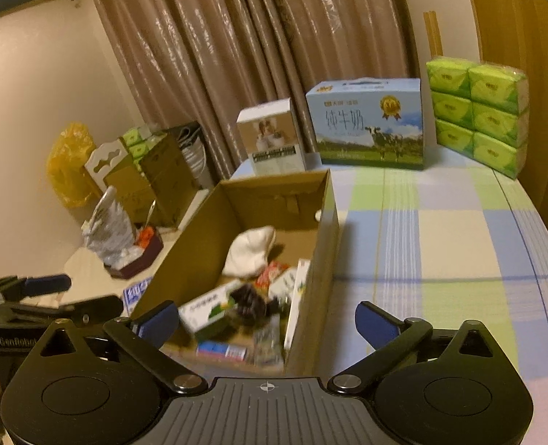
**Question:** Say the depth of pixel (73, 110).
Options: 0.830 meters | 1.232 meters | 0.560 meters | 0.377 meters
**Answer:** 1.232 meters

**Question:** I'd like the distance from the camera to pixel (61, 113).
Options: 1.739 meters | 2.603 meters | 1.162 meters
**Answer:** 1.162 meters

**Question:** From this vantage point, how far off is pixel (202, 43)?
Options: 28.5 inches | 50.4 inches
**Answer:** 50.4 inches

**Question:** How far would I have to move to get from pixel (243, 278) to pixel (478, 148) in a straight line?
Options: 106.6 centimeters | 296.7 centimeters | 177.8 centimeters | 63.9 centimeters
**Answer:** 63.9 centimeters

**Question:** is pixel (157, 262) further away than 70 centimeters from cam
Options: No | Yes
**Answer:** Yes

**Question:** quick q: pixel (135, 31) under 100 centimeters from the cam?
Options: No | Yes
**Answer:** No

